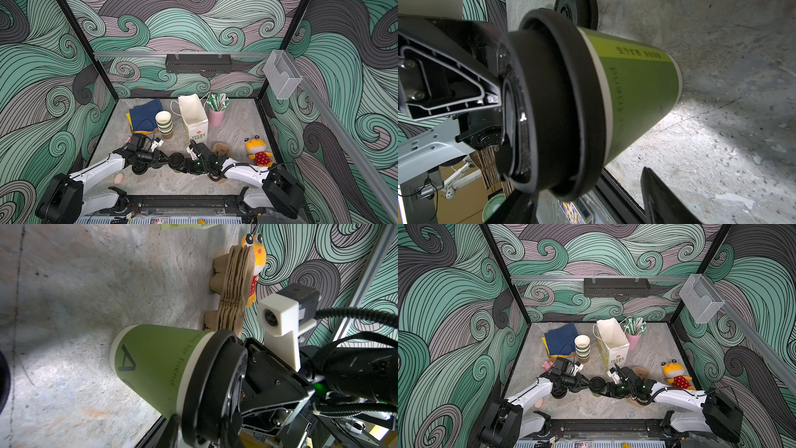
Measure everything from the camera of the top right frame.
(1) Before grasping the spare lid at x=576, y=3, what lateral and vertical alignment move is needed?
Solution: 0.5 inches to the left, 3.6 inches up
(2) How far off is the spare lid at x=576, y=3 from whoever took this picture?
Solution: 7.2 inches
